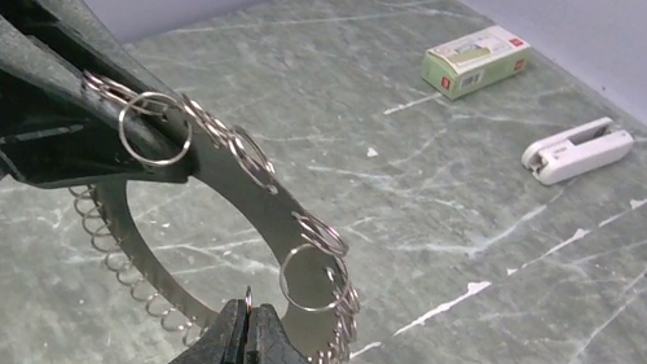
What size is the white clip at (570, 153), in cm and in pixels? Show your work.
True size ≈ 10.2 cm
Opposite edges: (528, 168), (628, 133)
Size in pixels = √((628 - 528)² + (168 - 133)²) = 106 px
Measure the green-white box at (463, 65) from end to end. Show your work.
True size ≈ 11.9 cm
Opposite edges: (425, 80), (526, 43)
Size in pixels = √((526 - 425)² + (80 - 43)²) = 108 px
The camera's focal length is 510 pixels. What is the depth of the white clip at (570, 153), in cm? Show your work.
Distance = focal length × true size / size in pixels = 510 × 10.2 / 106 = 49.1 cm
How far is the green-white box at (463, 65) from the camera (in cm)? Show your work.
Distance = focal length × true size / size in pixels = 510 × 11.9 / 108 = 56.2 cm
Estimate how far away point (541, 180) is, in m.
0.488
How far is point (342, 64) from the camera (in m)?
0.619
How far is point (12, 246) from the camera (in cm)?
46.8
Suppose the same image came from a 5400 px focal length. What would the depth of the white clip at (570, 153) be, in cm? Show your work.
Distance = focal length × true size / size in pixels = 5400 × 10.2 / 106 = 519.6 cm
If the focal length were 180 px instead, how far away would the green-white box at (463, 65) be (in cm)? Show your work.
Distance = focal length × true size / size in pixels = 180 × 11.9 / 108 = 19.8 cm
